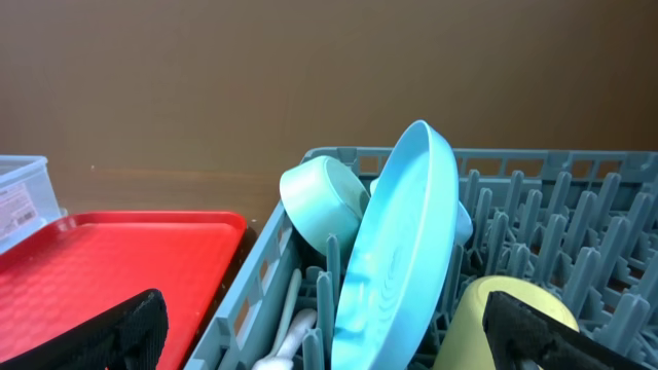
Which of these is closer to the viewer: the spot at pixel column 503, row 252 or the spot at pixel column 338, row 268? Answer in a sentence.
It looks like the spot at pixel column 338, row 268 is nearer.
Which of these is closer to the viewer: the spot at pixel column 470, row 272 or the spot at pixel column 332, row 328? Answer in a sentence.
It looks like the spot at pixel column 332, row 328 is nearer.
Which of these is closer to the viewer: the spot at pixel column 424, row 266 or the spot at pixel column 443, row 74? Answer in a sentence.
It looks like the spot at pixel column 424, row 266 is nearer.
